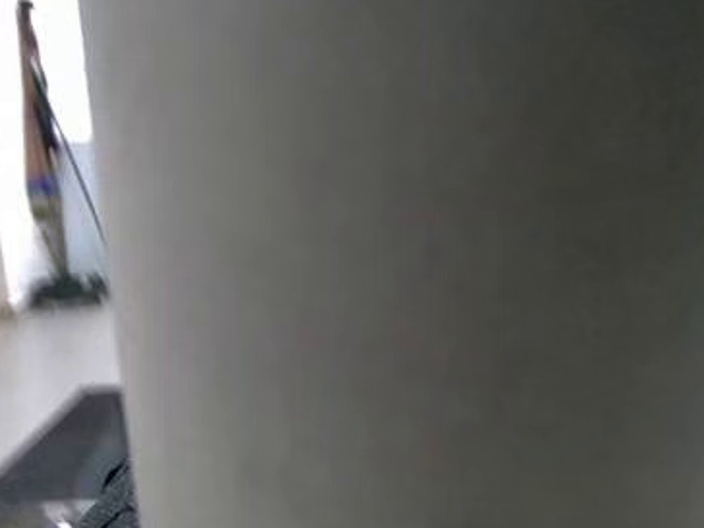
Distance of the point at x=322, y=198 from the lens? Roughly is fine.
approximately 4 centimetres

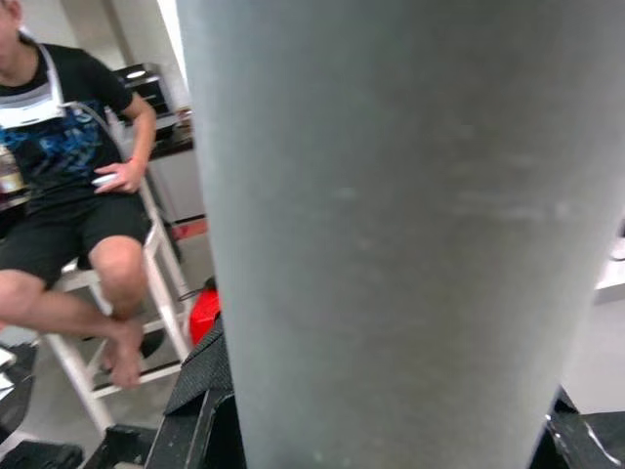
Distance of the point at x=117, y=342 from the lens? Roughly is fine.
approximately 110 centimetres

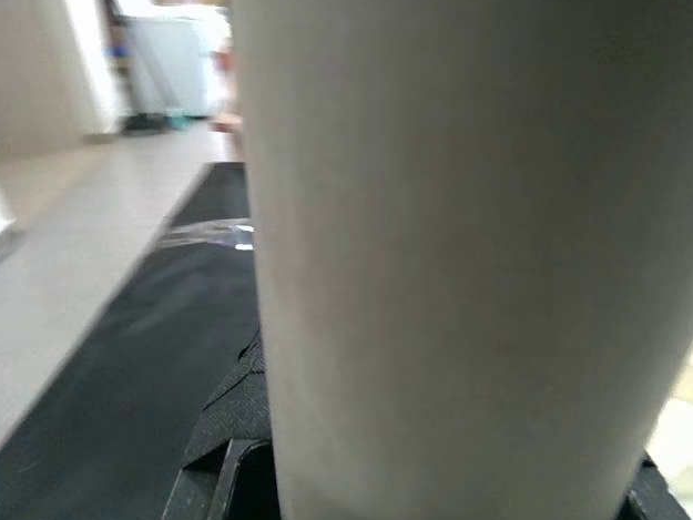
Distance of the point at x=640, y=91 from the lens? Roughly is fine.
approximately 4 centimetres

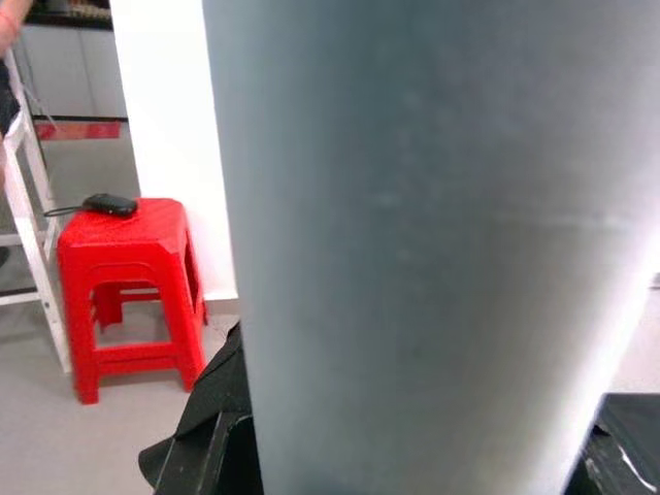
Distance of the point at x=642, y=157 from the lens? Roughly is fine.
approximately 4 centimetres

